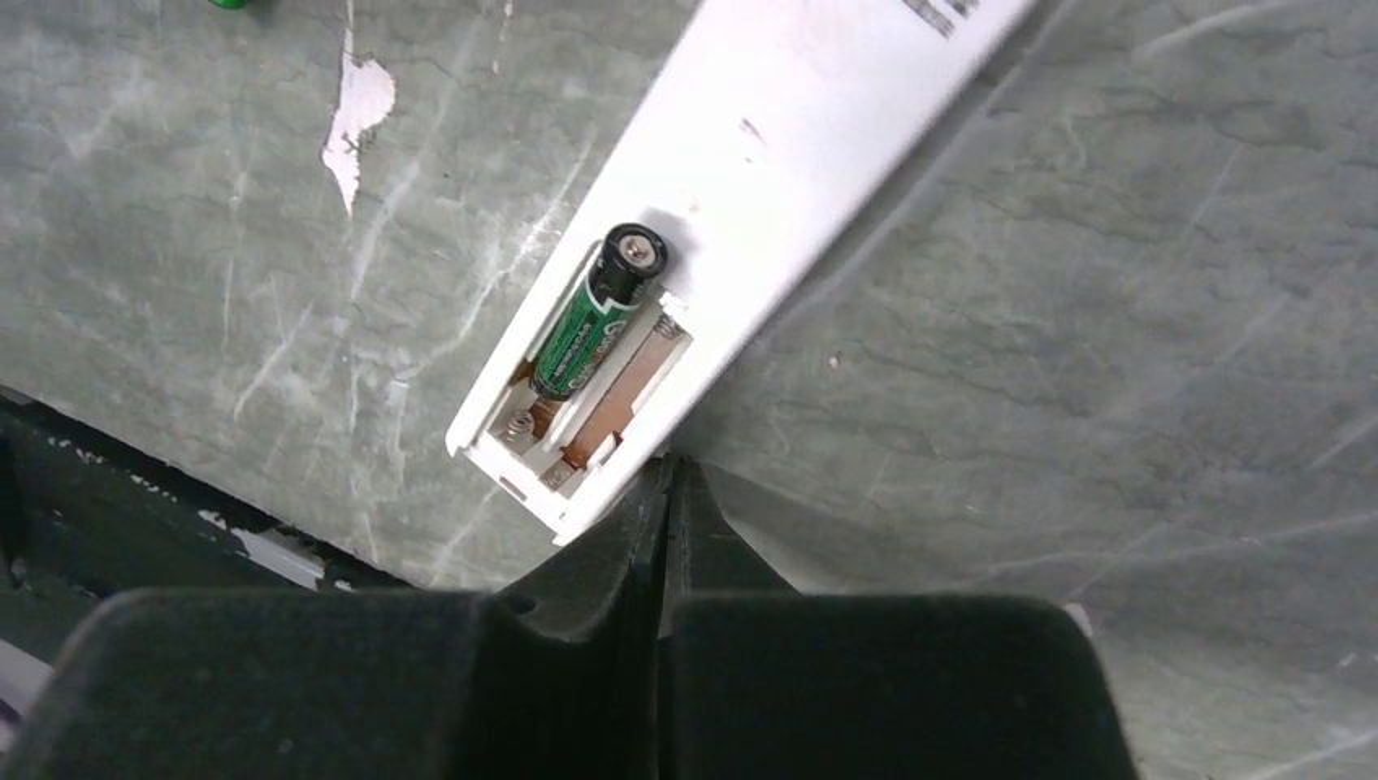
Where along the depth axis is the dark green battery @ (634, 255), counting from the camera? I need it in inches. Roughly is fine. Use a full sentence.
Answer:
Seen from the camera, the dark green battery @ (634, 255) lies at a depth of 4 inches.
